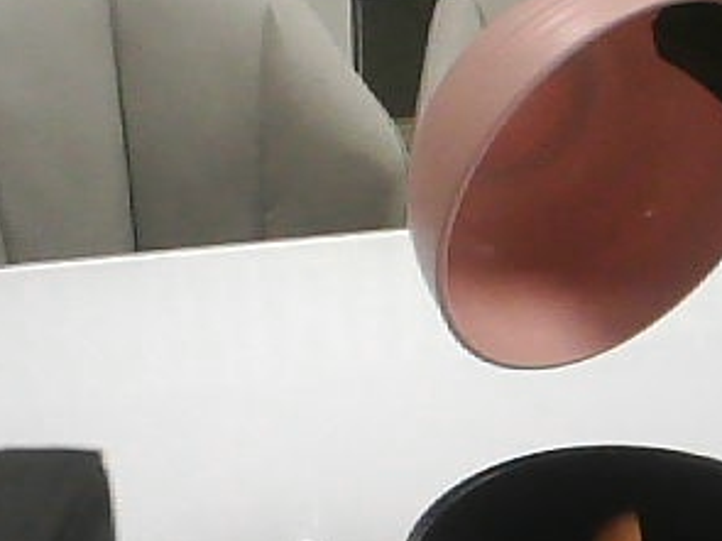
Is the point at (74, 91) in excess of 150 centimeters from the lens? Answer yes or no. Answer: No
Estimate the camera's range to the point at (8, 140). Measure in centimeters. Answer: Roughly 112.8 centimeters
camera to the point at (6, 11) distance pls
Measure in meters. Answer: Roughly 1.131 meters
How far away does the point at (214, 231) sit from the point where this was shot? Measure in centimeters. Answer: Roughly 119.7 centimeters
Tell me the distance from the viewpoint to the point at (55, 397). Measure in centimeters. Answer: Roughly 72.3 centimeters
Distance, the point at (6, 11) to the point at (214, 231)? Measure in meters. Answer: Roughly 0.275 meters
